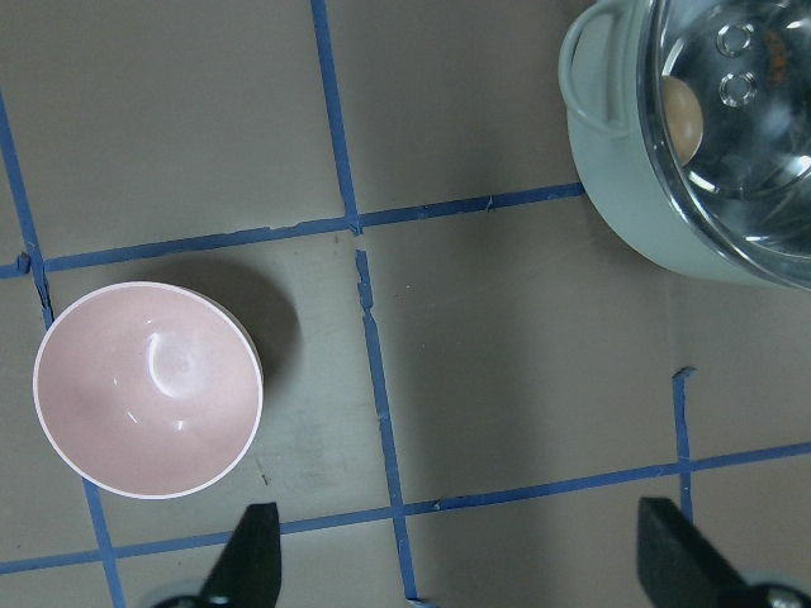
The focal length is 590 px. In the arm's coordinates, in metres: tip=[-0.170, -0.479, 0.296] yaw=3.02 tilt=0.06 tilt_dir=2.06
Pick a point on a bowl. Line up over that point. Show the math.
Bowl: at (147, 370)
Going straight down, the gripper lands at: (411, 320)
Offset right in the picture ~ -0.200 m
Offset up in the picture ~ -0.034 m
Picture right, in the arm's axes = (cos(yaw), sin(yaw)) = (cos(3.02), sin(3.02)) = (-0.993, 0.121)
Picture up, in the arm's axes = (-sin(yaw), cos(yaw)) = (-0.121, -0.993)
Move = offset right * picture right + offset up * picture up = -0.200 * (-0.993, 0.121) + (-0.034) * (-0.121, -0.993) = (0.203, 0.010) m
Target = tip + move = (-0.170, -0.479) + (0.203, 0.010) = (0.033, -0.469) m
Distance to move = sqrt(0.203**2 + 0.010**2) = 0.203 m
Lined up already (within 0.02 m)? 0.203 >= 0.02, so no
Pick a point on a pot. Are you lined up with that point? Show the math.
Pot: at (688, 94)
Going straight down, the gripper lands at: (411, 320)
Offset right in the picture ~ 0.173 m
Offset up in the picture ~ 0.154 m
Picture right, in the arm's axes = (cos(yaw), sin(yaw)) = (cos(3.02), sin(3.02)) = (-0.993, 0.121)
Picture up, in the arm's axes = (-sin(yaw), cos(yaw)) = (-0.121, -0.993)
Move = offset right * picture right + offset up * picture up = 0.173 * (-0.993, 0.121) + 0.154 * (-0.121, -0.993) = (-0.190, -0.132) m
Target = tip + move = (-0.170, -0.479) + (-0.190, -0.132) = (-0.360, -0.611) m
Distance to move = sqrt((-0.190)**2 + (-0.132)**2) = 0.231 m
Lined up (within 0.02 m)? 0.231 >= 0.02, so no
